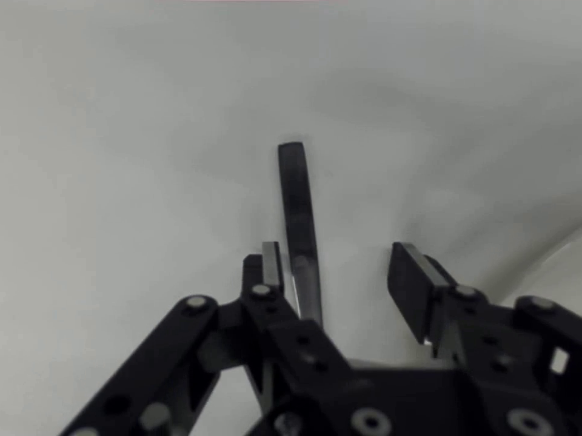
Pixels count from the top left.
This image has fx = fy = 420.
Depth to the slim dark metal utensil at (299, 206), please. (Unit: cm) 16.8 centimeters
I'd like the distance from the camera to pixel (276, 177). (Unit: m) 0.166 meters
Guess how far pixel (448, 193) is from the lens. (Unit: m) 0.170 meters
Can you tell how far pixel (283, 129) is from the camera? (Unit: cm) 16.2 centimeters
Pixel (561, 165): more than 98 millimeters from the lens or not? yes
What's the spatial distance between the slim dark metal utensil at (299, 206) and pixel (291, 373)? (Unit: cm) 9.1 centimeters
